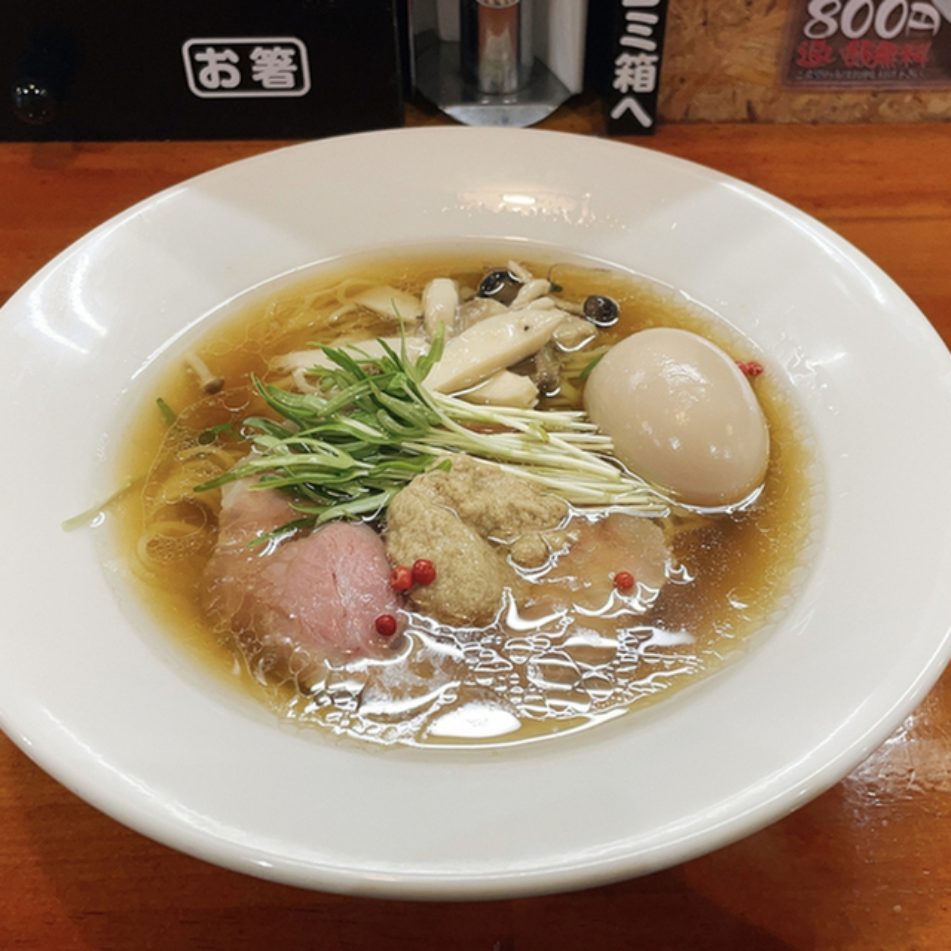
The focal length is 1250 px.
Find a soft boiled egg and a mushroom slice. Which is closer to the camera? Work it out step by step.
Soft boiled egg: pixel (681, 416), depth ~ 32.1 cm
Mushroom slice: pixel (492, 348), depth ~ 35.4 cm
Compare the depths: 32.1 < 35.4
Answer: soft boiled egg
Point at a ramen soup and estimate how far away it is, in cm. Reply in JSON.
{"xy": [468, 498], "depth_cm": 31.1}
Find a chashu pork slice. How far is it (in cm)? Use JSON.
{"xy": [296, 581], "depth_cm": 29.7}
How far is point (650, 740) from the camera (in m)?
0.261
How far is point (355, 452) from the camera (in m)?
0.319
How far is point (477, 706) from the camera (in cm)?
28.4
